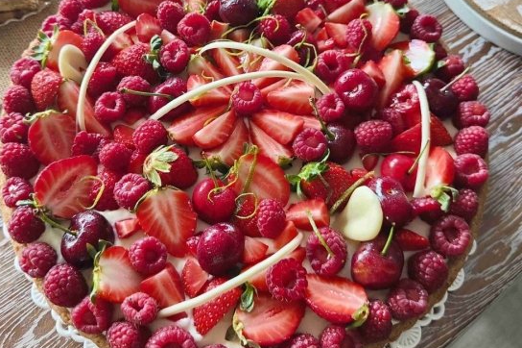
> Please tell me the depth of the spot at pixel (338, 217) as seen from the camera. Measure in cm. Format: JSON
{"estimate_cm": 55.9}
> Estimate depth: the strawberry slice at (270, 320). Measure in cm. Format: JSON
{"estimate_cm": 52.1}
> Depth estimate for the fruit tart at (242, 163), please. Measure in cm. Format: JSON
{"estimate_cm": 56.2}
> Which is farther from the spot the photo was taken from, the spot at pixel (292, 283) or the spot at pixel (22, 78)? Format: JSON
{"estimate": "spot at pixel (22, 78)"}
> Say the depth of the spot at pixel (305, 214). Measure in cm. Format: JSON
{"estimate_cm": 55.0}
